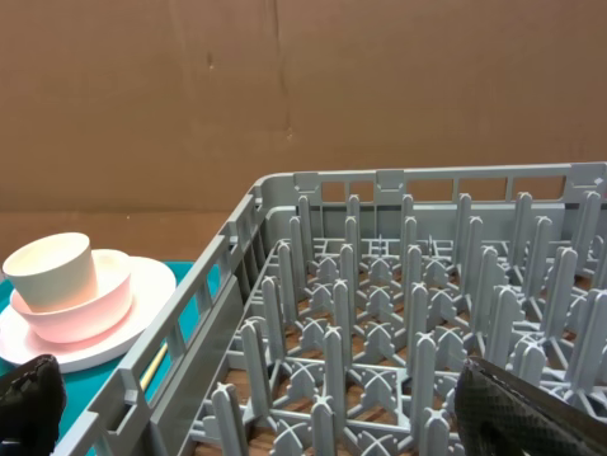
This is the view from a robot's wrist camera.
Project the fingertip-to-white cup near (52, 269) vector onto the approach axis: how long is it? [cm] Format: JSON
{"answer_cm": 23.7}
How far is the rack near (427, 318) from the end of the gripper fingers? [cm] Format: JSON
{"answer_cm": 31.0}
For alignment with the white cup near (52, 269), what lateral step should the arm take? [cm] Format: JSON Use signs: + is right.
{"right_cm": -18.1}
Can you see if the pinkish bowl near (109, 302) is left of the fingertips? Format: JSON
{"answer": true}
